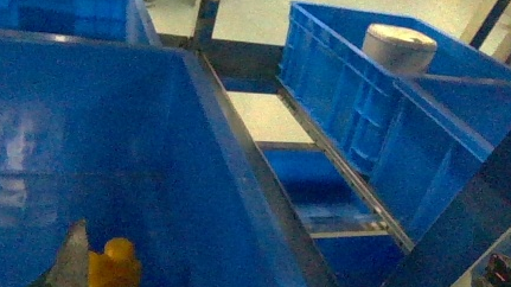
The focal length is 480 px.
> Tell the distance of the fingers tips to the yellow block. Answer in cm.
35.0
